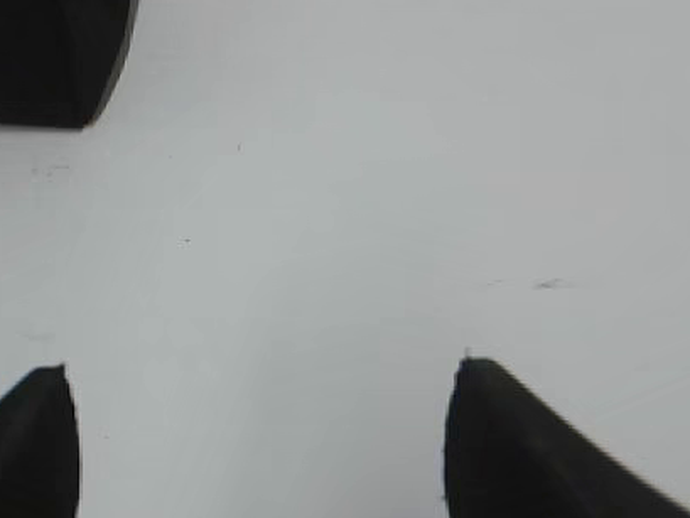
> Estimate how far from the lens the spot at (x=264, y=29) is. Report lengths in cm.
48.7
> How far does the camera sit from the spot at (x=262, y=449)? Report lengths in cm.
34.9
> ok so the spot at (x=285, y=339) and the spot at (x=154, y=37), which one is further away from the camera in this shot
spot at (x=154, y=37)
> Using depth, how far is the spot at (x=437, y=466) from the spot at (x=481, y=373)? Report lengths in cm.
24.9
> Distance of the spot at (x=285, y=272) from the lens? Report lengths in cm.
39.8
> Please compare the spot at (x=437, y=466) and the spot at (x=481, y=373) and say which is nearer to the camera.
spot at (x=481, y=373)
